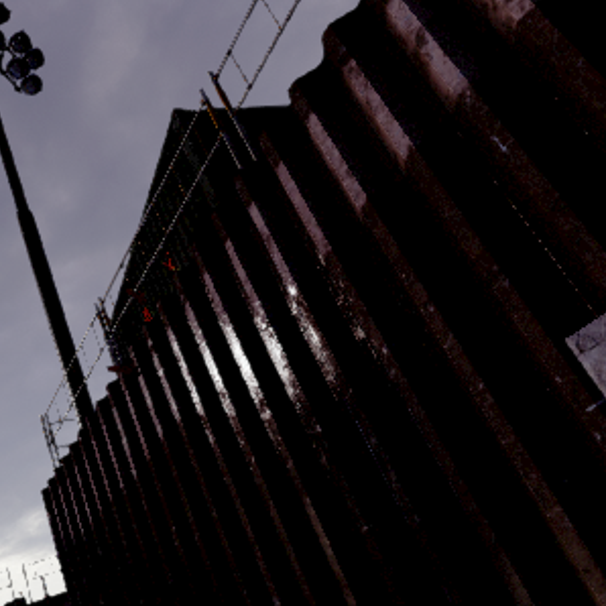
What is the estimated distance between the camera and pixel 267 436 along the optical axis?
19.6 feet

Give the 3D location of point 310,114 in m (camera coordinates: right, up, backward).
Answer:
(0.02, 1.43, -4.98)

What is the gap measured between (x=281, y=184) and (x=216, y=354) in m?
1.85

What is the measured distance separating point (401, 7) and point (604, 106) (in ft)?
4.92

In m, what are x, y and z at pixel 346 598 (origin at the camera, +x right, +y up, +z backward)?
(0.29, -2.27, -5.16)

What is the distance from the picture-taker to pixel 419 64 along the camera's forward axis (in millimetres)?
4316

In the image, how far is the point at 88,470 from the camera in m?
9.16

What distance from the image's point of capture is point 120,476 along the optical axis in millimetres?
8267

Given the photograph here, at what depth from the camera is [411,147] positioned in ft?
14.1

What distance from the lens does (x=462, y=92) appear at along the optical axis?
4002 mm

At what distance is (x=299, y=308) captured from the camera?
5268 mm

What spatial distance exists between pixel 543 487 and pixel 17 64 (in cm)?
1615

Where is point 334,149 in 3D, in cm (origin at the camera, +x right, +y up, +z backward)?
(19, 112, -482)

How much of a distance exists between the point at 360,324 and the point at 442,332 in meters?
0.74

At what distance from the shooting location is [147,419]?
772 centimetres

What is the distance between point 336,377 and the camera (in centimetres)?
502
